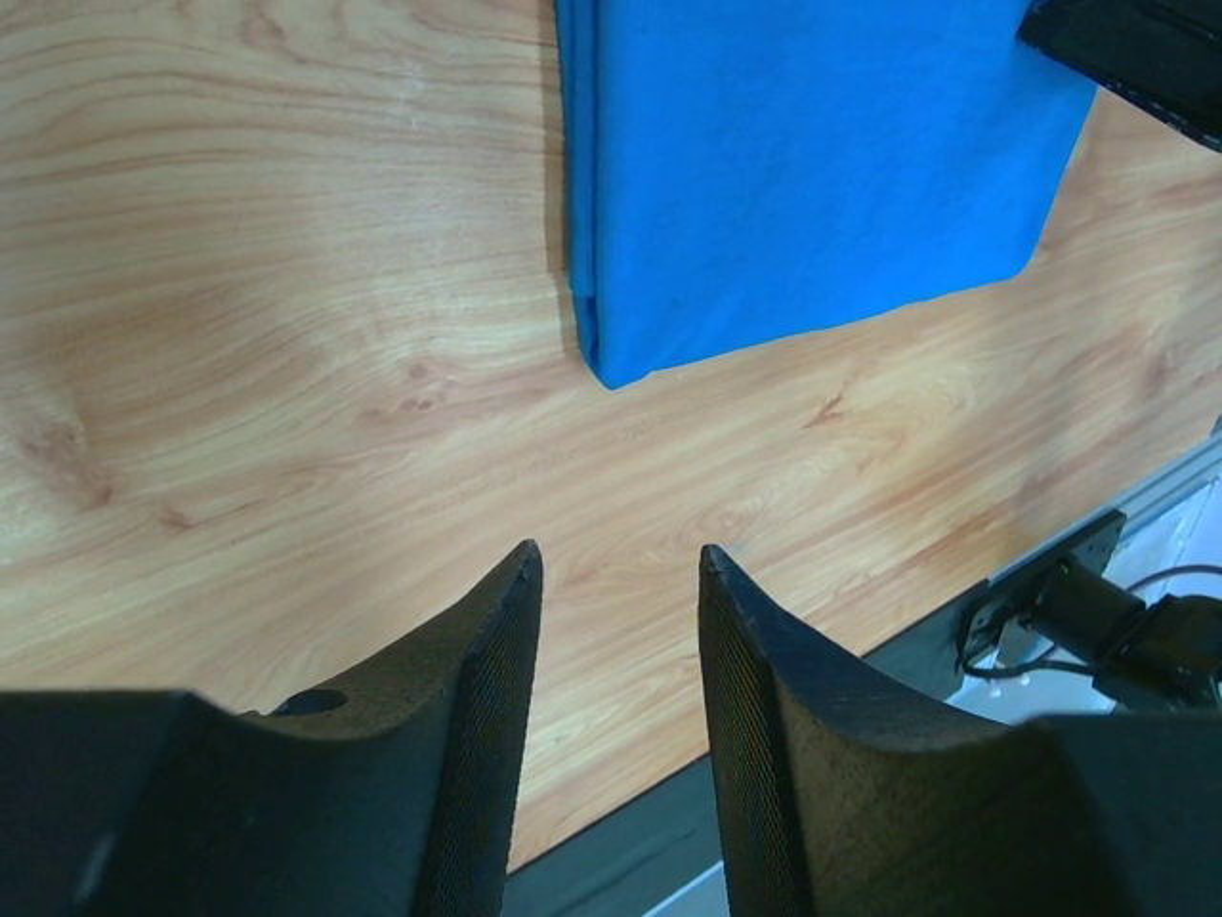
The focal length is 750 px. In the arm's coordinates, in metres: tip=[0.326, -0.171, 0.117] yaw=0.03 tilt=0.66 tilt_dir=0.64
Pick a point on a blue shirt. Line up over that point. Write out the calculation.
Blue shirt: at (802, 172)
Spot straight below the gripper: (432, 385)
Error right in the image ~ 0.125 m
Error up in the image ~ 0.056 m
Image right, in the arm's axes = (cos(yaw), sin(yaw)) = (cos(0.03), sin(0.03)) = (1.000, 0.030)
Image up, in the arm's axes = (-sin(yaw), cos(yaw)) = (-0.030, 1.000)
Move = error right * image right + error up * image up = 0.125 * (1.000, 0.030) + 0.056 * (-0.030, 1.000) = (0.123, 0.060) m
Goal = tip + move = (0.326, -0.171) + (0.123, 0.060) = (0.449, -0.111) m
Length of the move = sqrt(0.123**2 + 0.060**2) = 0.137 m
Already lined up (within 0.02 m)? 0.137 >= 0.02, so no
